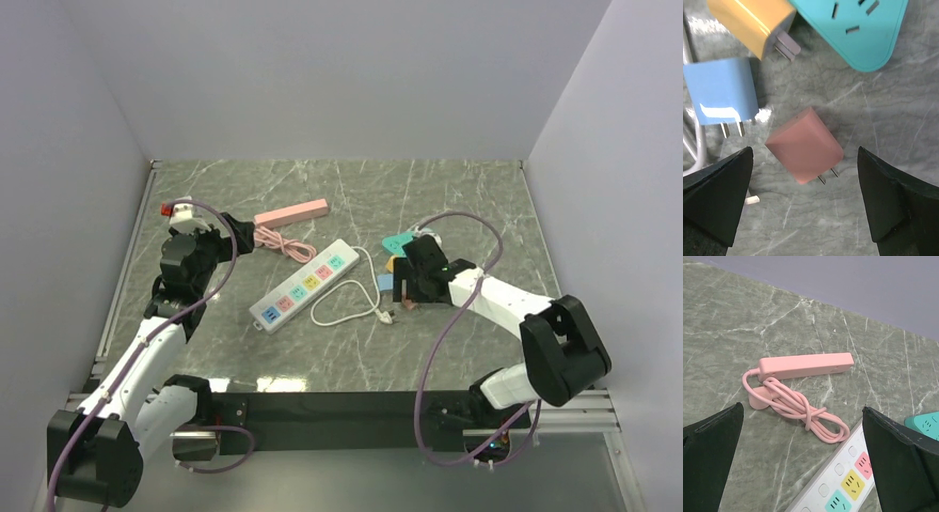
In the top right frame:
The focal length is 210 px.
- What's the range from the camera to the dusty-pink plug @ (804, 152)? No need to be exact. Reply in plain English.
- Approximately 0.15 m.
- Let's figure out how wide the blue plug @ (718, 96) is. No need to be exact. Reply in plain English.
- About 0.04 m across.
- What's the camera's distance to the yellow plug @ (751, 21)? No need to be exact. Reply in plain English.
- I'd estimate 0.11 m.
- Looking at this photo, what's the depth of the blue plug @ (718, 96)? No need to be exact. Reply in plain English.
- It's about 0.14 m away.
